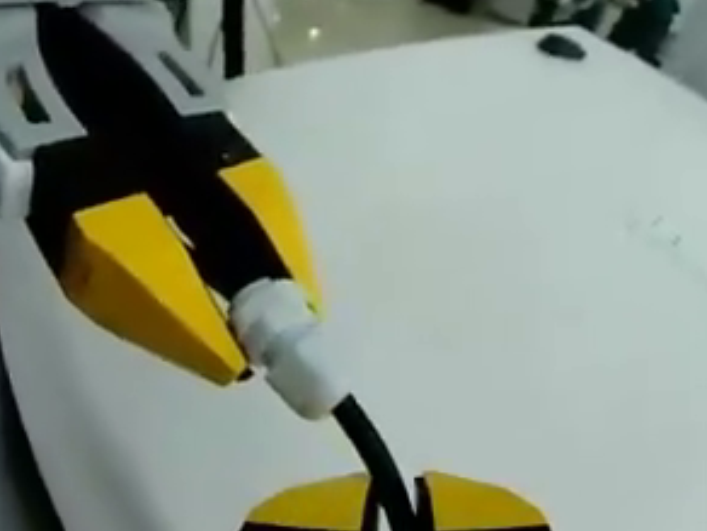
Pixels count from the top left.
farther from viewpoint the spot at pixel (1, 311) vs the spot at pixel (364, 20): spot at pixel (364, 20)
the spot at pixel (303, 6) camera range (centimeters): 301
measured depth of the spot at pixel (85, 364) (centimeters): 32
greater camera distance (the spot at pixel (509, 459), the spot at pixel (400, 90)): spot at pixel (400, 90)
